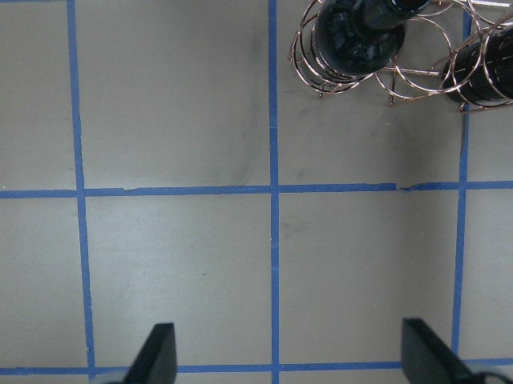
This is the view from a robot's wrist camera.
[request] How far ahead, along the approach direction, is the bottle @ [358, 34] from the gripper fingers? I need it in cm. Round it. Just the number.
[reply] 13
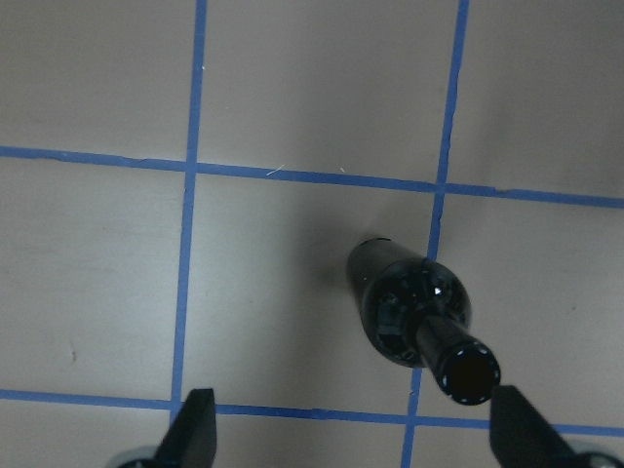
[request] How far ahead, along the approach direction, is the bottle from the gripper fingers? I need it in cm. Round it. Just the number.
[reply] 12
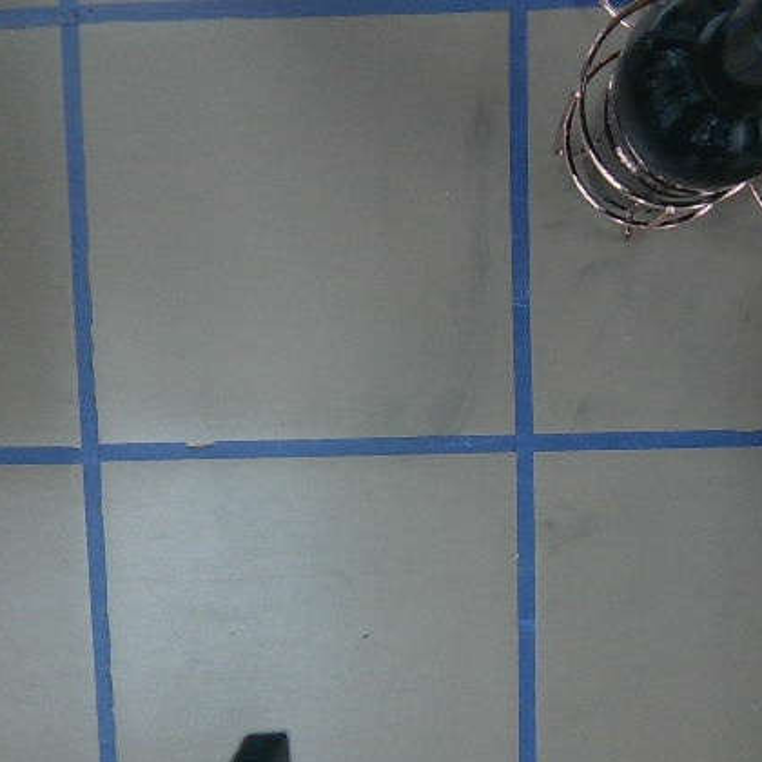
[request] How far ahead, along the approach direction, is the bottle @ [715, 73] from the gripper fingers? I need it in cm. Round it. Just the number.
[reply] 12
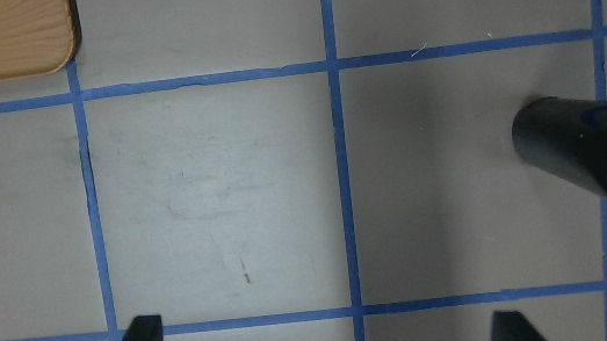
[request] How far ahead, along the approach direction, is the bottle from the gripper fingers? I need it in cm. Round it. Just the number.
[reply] 21
